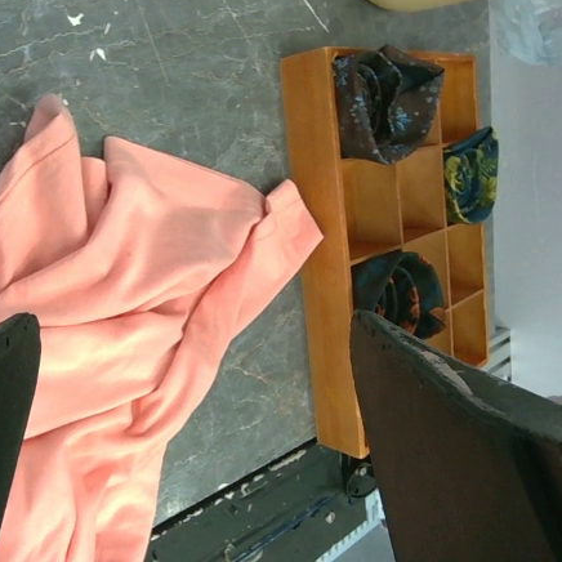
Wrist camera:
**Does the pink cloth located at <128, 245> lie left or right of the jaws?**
The answer is left.

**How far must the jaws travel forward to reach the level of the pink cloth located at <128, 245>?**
Around 0.141 m forward.

